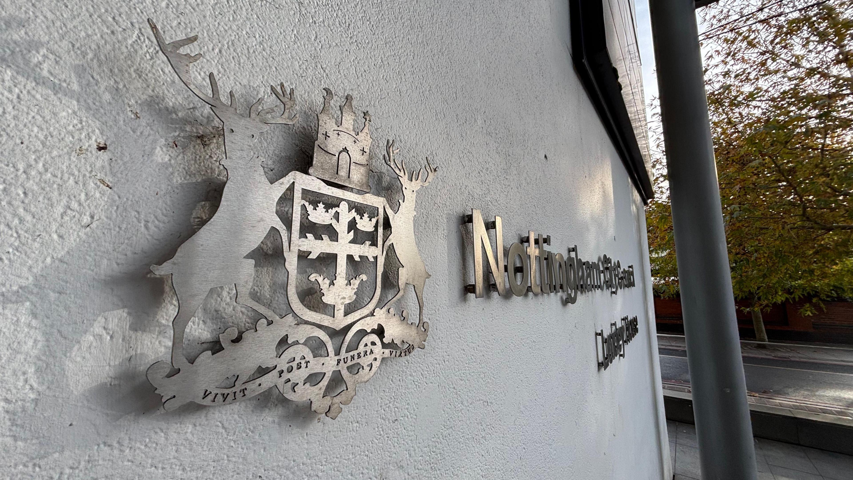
[request] width check, the cross on shield near (339,241) vs 8.4 cm: is it wider
Return a boolean.
[reply] true
[request] Which sits closer to the camera, the stag figure near (235,203) or the cross on shield near (339,241), in this frame?
[reply] Comparing the stag figure near (235,203) with the cross on shield near (339,241), the nearer to the camera is the stag figure.
[request] What's the physical length of the cross on shield near (339,241)?
[reply] The actual length of the cross on shield near (339,241) is close to 18.2 cm.
[request] Can you estimate how long the letter n near (489,253) is?
[reply] Taking its longest dimension, the letter n near (489,253) measures about 17.6 cm.
[request] Which is farther away in this picture, the letter n near (489,253) or the stag antler near (215,99)?
[reply] In terms of distance to the camera, between the letter n near (489,253) and the stag antler near (215,99) the larger belongs to the letter n.
